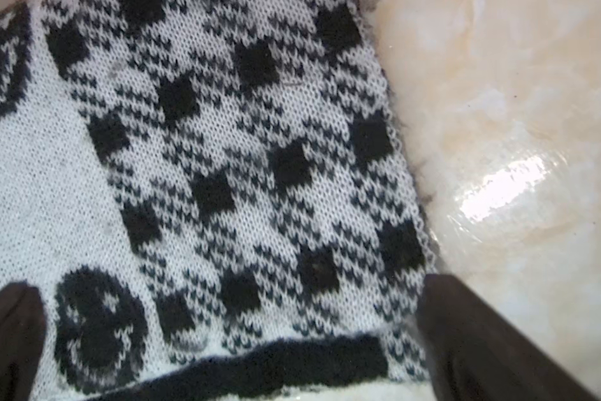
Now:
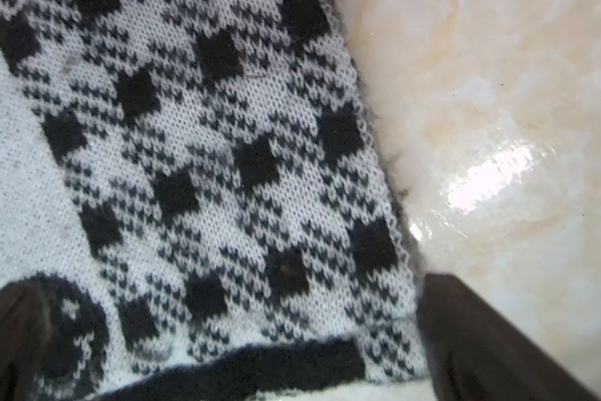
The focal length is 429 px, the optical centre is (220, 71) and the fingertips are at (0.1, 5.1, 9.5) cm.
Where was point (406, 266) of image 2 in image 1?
[433, 266]
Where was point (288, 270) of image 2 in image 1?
[319, 268]
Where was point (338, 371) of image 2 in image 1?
[362, 368]
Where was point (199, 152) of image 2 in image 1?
[236, 154]
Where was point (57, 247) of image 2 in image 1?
[100, 242]
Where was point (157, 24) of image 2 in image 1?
[198, 34]
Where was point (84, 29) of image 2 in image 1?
[130, 37]
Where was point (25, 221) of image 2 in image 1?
[71, 216]
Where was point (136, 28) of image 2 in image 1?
[178, 37]
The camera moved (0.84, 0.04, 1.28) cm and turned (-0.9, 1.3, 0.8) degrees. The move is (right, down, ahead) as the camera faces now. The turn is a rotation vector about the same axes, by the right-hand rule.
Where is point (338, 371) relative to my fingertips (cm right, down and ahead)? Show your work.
Match in image 1: (362, 368)
Lens distortion: small
With the camera's turn undone = (362, 368) rotated by (0.9, -1.3, -0.8) degrees = (354, 354)
Disparity in y = 354 − 371 = -17 px
Pixels from centre = 354 − 71 = 283 px
Depth = (focal length × move down − pixels from centre × move ahead) / disparity = (429 × 0.04 − 283 × 1.28) / (-17) = (17.16 − 362.24) / (-17) = -345.08 / (-17) = 20.3 cm
Right of the camera ≈ 5.6 cm
Down from the camera ≈ 13.2 cm
From the fingertips = (right, down, depth) − fingertips = (5.6, 13.2, 20.3) − (0.1, 5.1, 9.5) = (5.5, 8.1, 10.8) cm
Would the fingertips close on that exact spot? no
